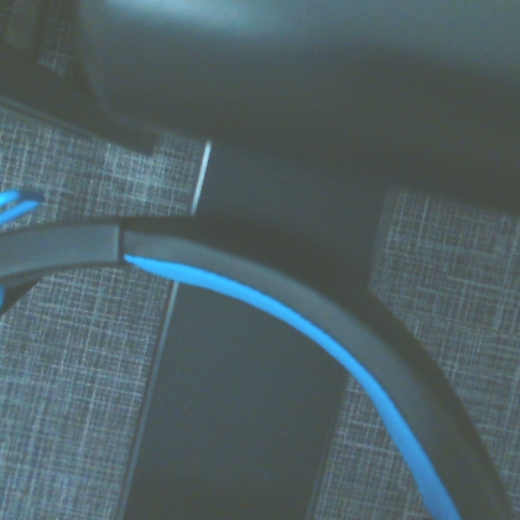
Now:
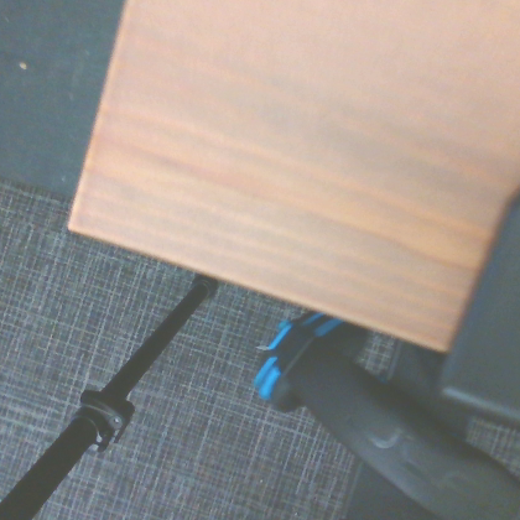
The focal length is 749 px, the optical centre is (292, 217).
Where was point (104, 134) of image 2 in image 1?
out of view
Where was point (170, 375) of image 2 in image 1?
[35, 356]
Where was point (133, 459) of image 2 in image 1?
[0, 461]
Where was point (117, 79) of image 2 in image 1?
out of view
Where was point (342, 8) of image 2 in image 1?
out of view
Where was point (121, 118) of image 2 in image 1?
out of view
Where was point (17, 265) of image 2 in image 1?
out of view
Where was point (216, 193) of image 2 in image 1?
out of view
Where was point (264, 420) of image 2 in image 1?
hidden
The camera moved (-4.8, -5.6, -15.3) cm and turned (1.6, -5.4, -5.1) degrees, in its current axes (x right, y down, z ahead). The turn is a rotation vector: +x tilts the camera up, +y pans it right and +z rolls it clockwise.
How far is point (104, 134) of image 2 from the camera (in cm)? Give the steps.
Same point in image 1: out of view, so can't triangulate
Depth ≈ 20.1 cm
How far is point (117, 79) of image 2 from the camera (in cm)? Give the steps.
Same point in image 1: out of view, so can't triangulate
Depth ≈ 19.9 cm
